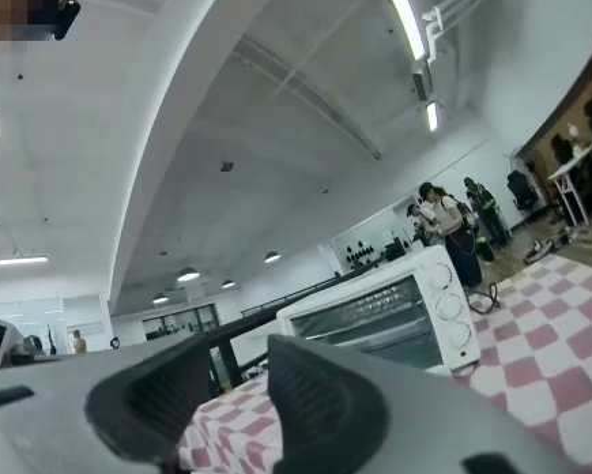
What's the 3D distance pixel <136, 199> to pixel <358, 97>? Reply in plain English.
The distance from pixel <136, 199> to pixel <358, 97> is 3.83 m.
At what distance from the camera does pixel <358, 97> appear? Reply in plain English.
Judging by eye, pixel <358, 97> is 3.33 m from the camera.
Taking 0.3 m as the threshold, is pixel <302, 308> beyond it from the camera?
Yes.
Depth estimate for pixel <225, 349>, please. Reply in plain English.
The range from the camera to pixel <225, 349> is 0.91 m.
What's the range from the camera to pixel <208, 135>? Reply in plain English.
The range from the camera to pixel <208, 135> is 2.66 m.
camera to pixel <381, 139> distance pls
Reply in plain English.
Pixel <381, 139> has a depth from the camera of 5.02 m.
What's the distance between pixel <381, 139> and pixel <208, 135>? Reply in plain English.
The Euclidean distance from pixel <381, 139> to pixel <208, 135> measures 4.31 m.
